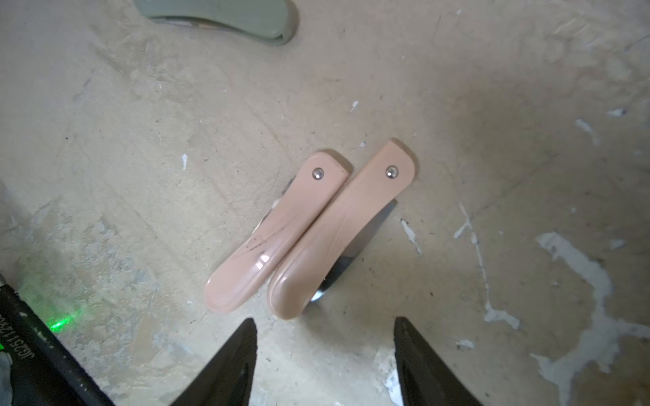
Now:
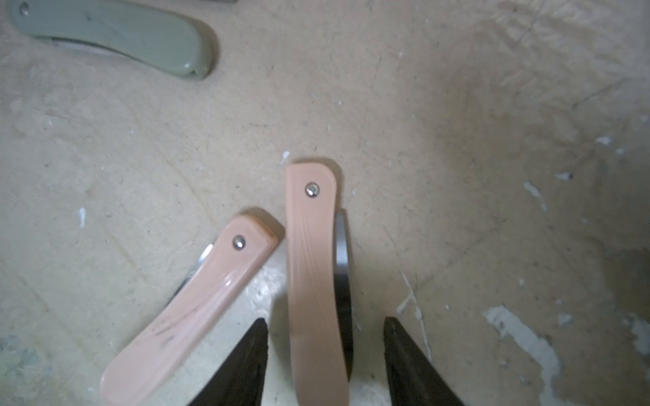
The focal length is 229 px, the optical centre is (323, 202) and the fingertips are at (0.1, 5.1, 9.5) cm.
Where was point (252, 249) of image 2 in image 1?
[330, 179]
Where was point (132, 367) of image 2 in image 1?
[230, 277]
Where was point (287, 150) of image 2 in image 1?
[356, 100]
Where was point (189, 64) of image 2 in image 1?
[277, 30]
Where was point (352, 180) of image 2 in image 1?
[413, 123]
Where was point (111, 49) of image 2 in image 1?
[213, 23]
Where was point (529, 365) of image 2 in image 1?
[581, 286]
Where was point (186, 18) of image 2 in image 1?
out of view
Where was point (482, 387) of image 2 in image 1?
[535, 305]
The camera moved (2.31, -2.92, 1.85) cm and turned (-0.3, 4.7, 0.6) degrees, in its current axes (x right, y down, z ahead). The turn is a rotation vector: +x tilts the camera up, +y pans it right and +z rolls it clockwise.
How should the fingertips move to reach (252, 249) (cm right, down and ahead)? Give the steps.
Same point in image 1: (330, 179)
Lens distortion: small
Corrected for the turn = (330, 179) rotated by (0.3, -4.7, -0.6) degrees = (311, 178)
Parallax in y = 178 - 249 = -71 px
Pixels from centre = 178 - 202 = -24 px
Depth = (focal length * move down - pixels from centre * move ahead) / parallax = (229 * (-2.92) - (-24) * 1.85) / (-71) = (-668.68 - (-44.4)) / (-71) = -624.28 / (-71) = 8.8 cm
Right of the camera = (x - centre x) * depth / focal length = (252 - 323) * 8.8 / 229 = -2.7 cm
Down from the camera = (y - centre y) * depth / focal length = (249 - 202) * 8.8 / 229 = 1.8 cm
From the fingertips = (right, down, depth) - fingertips = (-2.7, 1.8, 8.8) - (0.1, 5.1, 9.5) = (-2.8, -3.3, -0.7) cm
Between the fingers? no
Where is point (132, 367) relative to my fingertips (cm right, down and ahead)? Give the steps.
Same point in image 1: (230, 277)
Lens distortion: small
Corrected for the turn = (230, 277) rotated by (0.3, -4.7, -0.6) degrees = (208, 280)
Parallax in y = 280 - 367 = -87 px
Pixels from centre = 280 - 202 = 78 px
Depth = (focal length * move down - pixels from centre * move ahead) / parallax = (229 * (-2.92) - 78 * 1.85) / (-87) = (-668.68 - 144.3) / (-87) = -812.98 / (-87) = 9.3 cm
Right of the camera ~ -7.8 cm
Down from the camera ~ 6.3 cm
From the fingertips = (right, down, depth) - fingertips = (-7.8, 6.3, 9.3) - (0.1, 5.1, 9.5) = (-7.9, 1.2, -0.2) cm
Between the fingers? no
